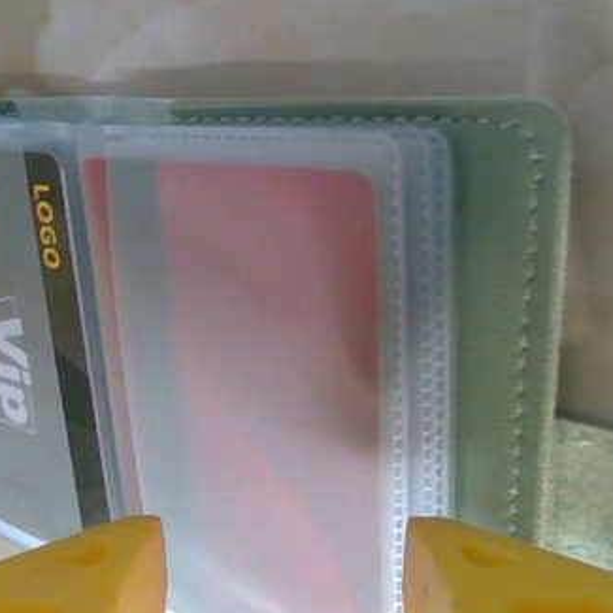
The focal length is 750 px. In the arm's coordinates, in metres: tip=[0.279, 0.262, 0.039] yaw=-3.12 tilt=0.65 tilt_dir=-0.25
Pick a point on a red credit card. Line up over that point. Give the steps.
Red credit card: at (265, 398)
Spot straight below the gripper: (352, 495)
Offset right in the image ≈ -0.015 m
Offset up in the image ≈ 0.011 m
Image right, in the arm's axes = (cos(yaw), sin(yaw)) = (cos(-3.12), sin(-3.12)) = (-1.000, -0.022)
Image up, in the arm's axes = (-sin(yaw), cos(yaw)) = (0.022, -1.000)
Move = offset right × image right + offset up × image up = -0.015 × (-1.000, -0.022) + 0.011 × (0.022, -1.000) = (0.015, -0.011) m
New position = tip + move = (0.279, 0.262) + (0.015, -0.011) = (0.294, 0.251) m
Length of the move = √(0.015² + (-0.011)²) = 0.019 m
Already lined up (within 0.02 m)? 0.019 < 0.02, so yes
